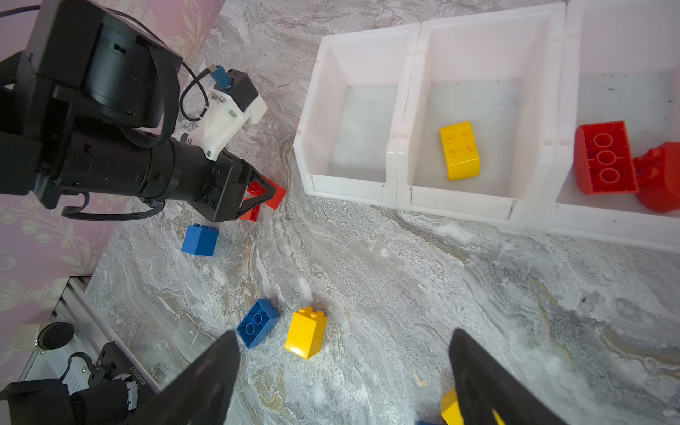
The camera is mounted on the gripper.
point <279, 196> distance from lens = 35.7 centimeters
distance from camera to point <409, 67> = 24.6 centimeters
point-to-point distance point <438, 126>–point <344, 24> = 24.6 centimeters
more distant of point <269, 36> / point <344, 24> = point <269, 36>
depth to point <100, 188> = 18.7 centimeters
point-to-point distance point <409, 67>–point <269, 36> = 35.0 centimeters
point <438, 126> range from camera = 30.0 centimeters
